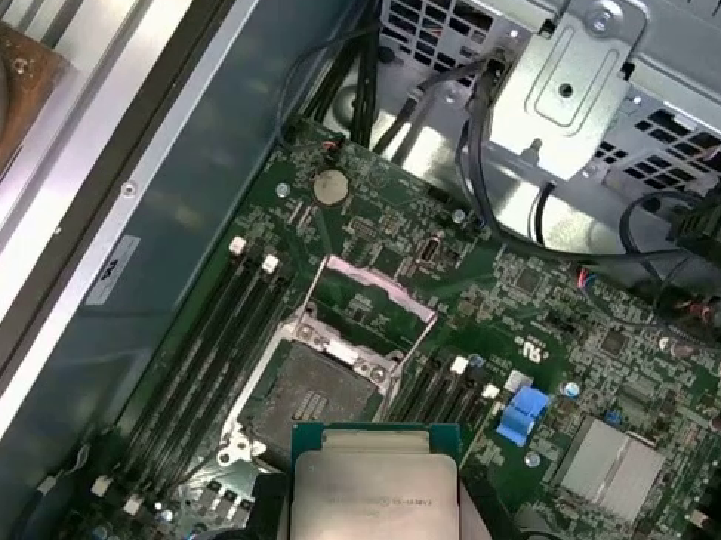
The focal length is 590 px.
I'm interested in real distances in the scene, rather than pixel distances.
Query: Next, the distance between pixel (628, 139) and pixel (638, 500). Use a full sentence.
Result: The actual distance between pixel (628, 139) and pixel (638, 500) is close to 192 millimeters.
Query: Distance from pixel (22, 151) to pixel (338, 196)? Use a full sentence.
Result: Going straight from pixel (338, 196) to pixel (22, 151) covers 199 millimeters.
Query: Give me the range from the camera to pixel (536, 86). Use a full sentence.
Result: The picture puts pixel (536, 86) at a depth of 258 millimeters.
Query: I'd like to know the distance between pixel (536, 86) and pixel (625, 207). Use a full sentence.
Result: The segment joining pixel (536, 86) and pixel (625, 207) has a length of 131 millimeters.
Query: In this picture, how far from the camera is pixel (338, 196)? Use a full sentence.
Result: From the viewpoint of this photo, pixel (338, 196) is 329 millimeters away.
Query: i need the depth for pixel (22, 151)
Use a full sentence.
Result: Looking through the camera, pixel (22, 151) is about 352 millimeters away.
